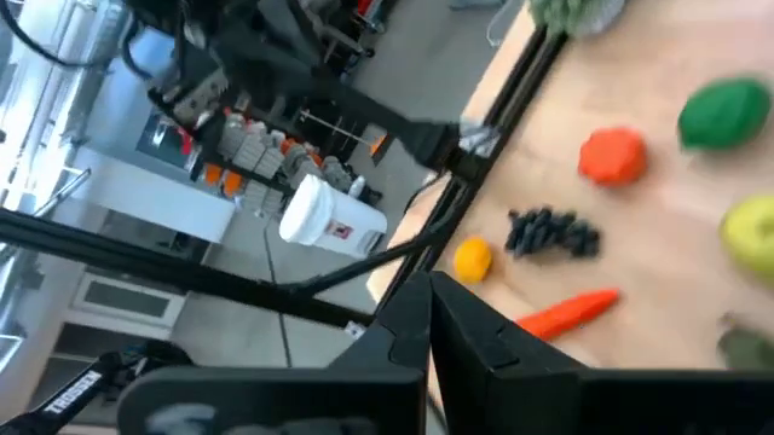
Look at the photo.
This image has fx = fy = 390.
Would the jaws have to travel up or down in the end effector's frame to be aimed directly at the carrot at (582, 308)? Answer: Down.
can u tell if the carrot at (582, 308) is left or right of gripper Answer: Right.
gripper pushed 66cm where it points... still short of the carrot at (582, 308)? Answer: No.
